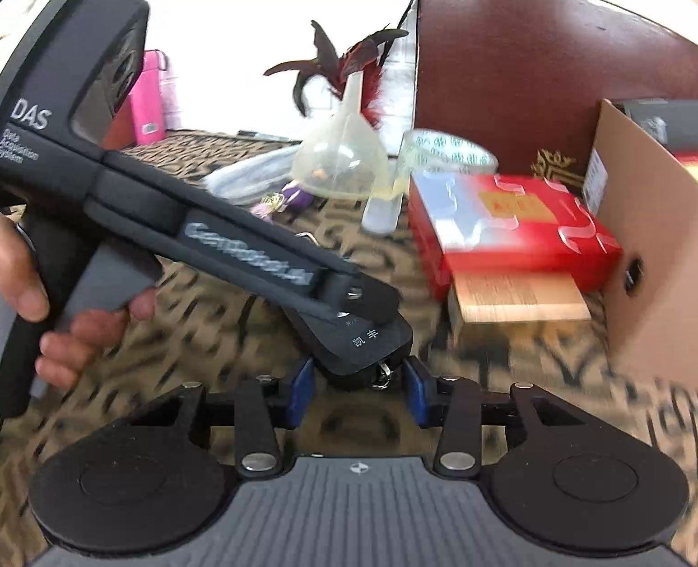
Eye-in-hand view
[request] Between the spot at pixel [295, 104] and the spot at pixel [602, 91], what's closest to the camera?
[reply] spot at pixel [602, 91]
[request] The spot at pixel [236, 367]: more than 40 centimeters from the lens or not? Yes or no?
[reply] no
[request] Estimate depth: the spot at pixel [172, 76]. (Unit: cm)
[reply] 50.9
[request] If I'm looking through this camera, how far away is the spot at pixel [219, 11]? (Unit: cm)
[reply] 38.8
